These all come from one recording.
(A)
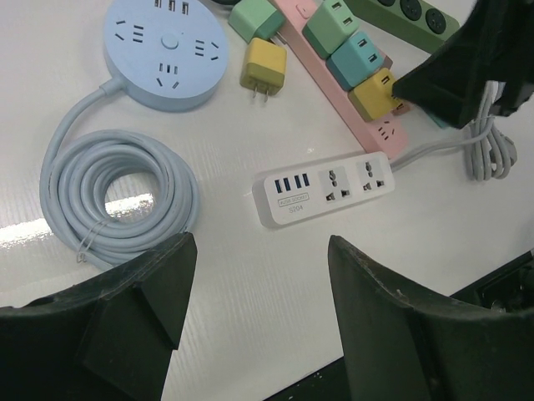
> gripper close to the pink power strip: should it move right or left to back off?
Left
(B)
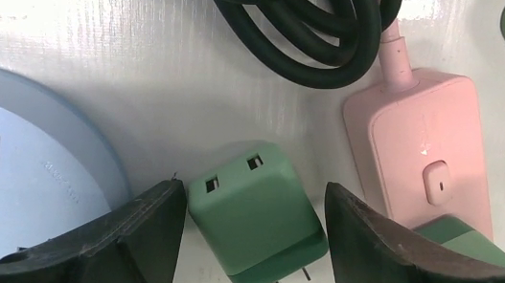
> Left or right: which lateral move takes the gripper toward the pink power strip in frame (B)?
Right
